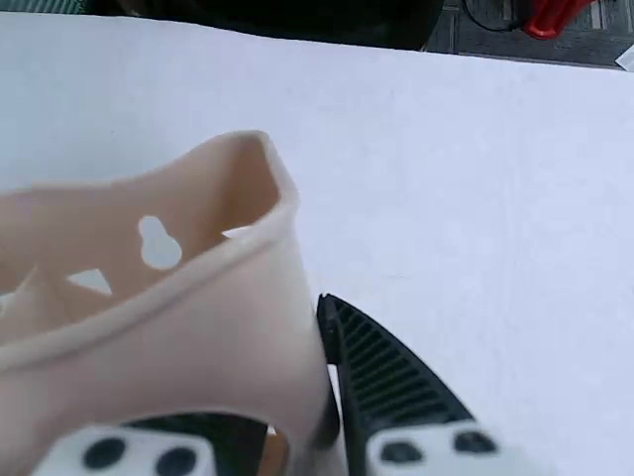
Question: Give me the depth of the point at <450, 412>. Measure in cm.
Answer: 8.7 cm

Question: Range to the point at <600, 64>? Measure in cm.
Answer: 125.0 cm

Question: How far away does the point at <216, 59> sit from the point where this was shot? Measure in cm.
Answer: 33.1 cm

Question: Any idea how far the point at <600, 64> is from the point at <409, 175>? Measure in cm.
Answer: 126.0 cm

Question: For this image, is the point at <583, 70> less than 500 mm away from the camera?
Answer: yes

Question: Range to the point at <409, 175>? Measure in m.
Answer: 0.307 m

